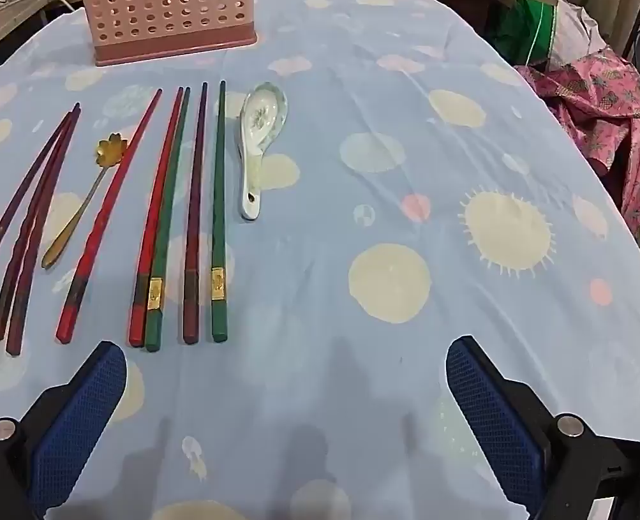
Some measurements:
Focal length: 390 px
Is the spot at (76, 366) farther from the camera than the spot at (443, 117), or is it the other way around? -> spot at (443, 117)
Which one's further back, the spot at (175, 121) or the spot at (540, 439)? -> spot at (175, 121)
How far does the camera sit from the spot at (143, 13) in cm? -> 31.7
Work out how far the spot at (342, 113) is from the camera's viewpoint. Give it in cm. -> 29.8
How far back from the lens is the spot at (550, 275) in cm? -> 21.6
